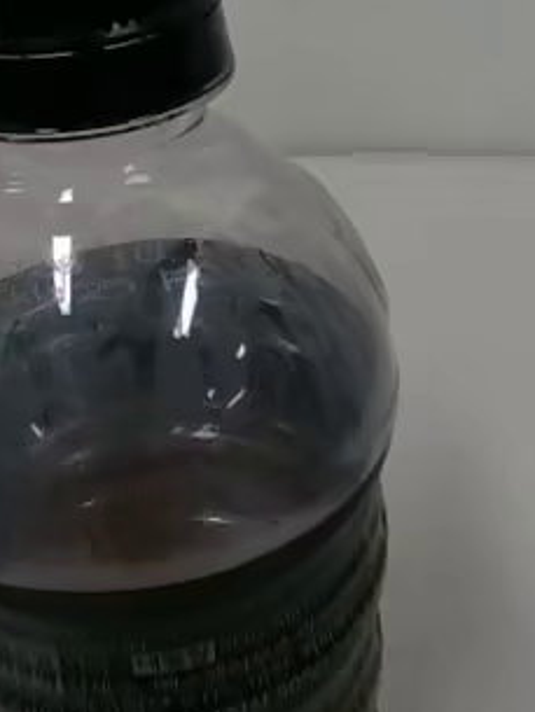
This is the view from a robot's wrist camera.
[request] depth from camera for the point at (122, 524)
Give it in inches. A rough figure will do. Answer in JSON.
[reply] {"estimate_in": 4}
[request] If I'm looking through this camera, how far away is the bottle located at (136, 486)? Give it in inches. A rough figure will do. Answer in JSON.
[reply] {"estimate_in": 4}
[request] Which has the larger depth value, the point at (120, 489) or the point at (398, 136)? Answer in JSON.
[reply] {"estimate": "point at (398, 136)"}
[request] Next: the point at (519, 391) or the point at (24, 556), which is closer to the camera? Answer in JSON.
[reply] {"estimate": "point at (24, 556)"}
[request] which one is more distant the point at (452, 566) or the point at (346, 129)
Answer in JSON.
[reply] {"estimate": "point at (346, 129)"}
